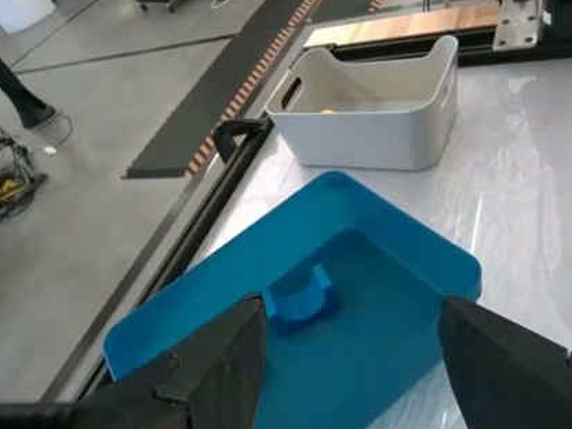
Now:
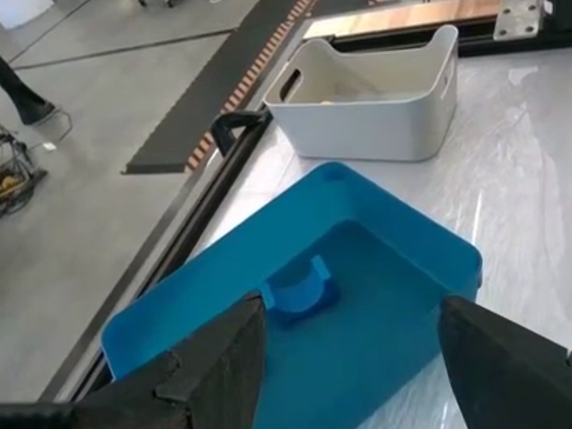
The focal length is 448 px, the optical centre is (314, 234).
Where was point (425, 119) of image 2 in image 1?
[425, 129]
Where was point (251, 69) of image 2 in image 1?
[252, 75]
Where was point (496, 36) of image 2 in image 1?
[496, 46]
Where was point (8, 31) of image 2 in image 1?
[10, 35]
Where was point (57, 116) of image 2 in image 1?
[58, 120]
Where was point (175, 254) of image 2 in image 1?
[176, 262]
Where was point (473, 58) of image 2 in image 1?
[473, 68]
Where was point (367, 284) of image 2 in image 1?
[367, 293]
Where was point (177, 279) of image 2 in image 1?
[178, 287]
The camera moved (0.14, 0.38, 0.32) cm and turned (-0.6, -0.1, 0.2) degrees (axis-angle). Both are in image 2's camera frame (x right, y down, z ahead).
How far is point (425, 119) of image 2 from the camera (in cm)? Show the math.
In image 1: (425, 129)
Lens distortion: small
Corrected for the turn = (425, 129) rotated by (0.6, 0.1, -0.2) degrees = (426, 124)
Parallax in y = 124 − 119 = 5 px, too small to triangulate
Estimated depth ≈ 43.0 cm
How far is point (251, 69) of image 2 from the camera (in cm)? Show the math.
In image 1: (252, 75)
Lens distortion: small
Corrected for the turn = (252, 75) rotated by (0.6, 0.1, -0.2) degrees = (252, 70)
Parallax in x = 252 − 251 = 1 px, too small to triangulate
Estimated depth ≈ 278.0 cm
